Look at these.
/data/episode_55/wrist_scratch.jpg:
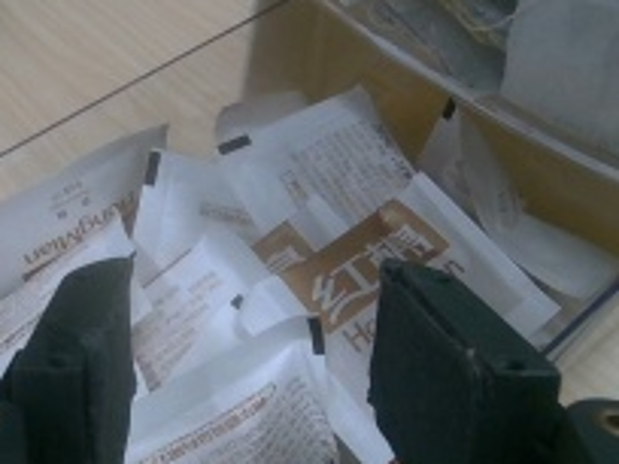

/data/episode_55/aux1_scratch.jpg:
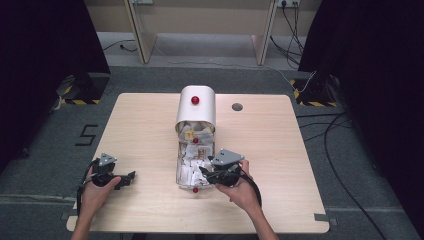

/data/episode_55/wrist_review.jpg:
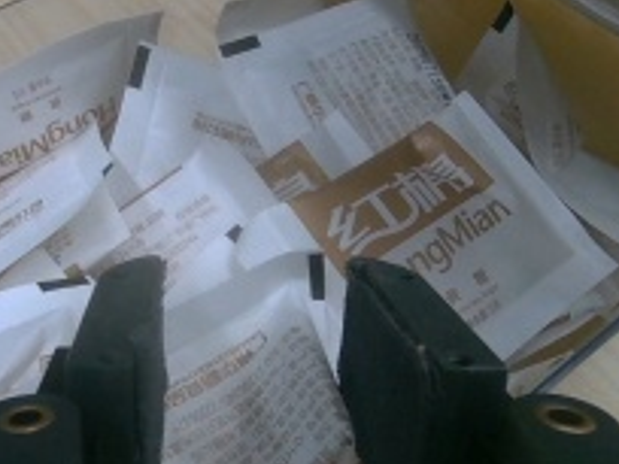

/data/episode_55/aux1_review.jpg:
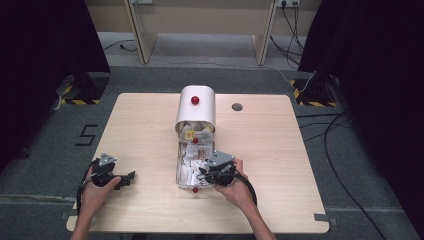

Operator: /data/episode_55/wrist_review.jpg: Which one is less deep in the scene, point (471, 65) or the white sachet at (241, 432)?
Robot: The white sachet at (241, 432)
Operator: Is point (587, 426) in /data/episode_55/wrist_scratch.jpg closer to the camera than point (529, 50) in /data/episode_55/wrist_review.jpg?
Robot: Yes
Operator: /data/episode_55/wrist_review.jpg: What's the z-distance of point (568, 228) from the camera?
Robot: Roughly 150 millimetres
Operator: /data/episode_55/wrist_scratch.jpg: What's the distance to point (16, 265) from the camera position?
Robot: Roughly 173 millimetres
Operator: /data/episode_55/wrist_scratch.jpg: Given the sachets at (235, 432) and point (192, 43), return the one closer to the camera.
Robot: The sachets at (235, 432)
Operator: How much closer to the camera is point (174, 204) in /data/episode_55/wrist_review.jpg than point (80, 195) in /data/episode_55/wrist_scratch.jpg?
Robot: 42 millimetres
